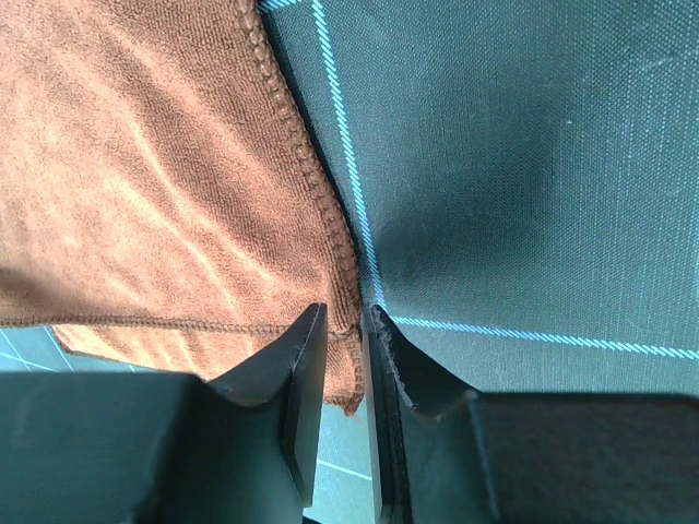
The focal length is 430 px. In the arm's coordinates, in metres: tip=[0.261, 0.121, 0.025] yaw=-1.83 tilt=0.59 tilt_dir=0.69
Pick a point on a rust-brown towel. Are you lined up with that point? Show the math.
Rust-brown towel: pixel (173, 226)
Going straight down, the gripper lands at: (361, 293)
Offset right in the picture ≈ -0.095 m
Offset up in the picture ≈ 0.006 m
Picture right, in the arm's axes = (cos(yaw), sin(yaw)) = (cos(-1.83), sin(-1.83)) = (-0.256, -0.967)
Picture up, in the arm's axes = (-sin(yaw), cos(yaw)) = (0.967, -0.256)
Move = offset right × picture right + offset up × picture up = -0.095 × (-0.256, -0.967) + 0.006 × (0.967, -0.256) = (0.030, 0.090) m
Goal = tip + move = (0.261, 0.121) + (0.030, 0.090) = (0.291, 0.211) m
Length of the move = √(0.030² + 0.090²) = 0.095 m
Lined up (within 0.02 m)? 0.095 ≥ 0.02, so no
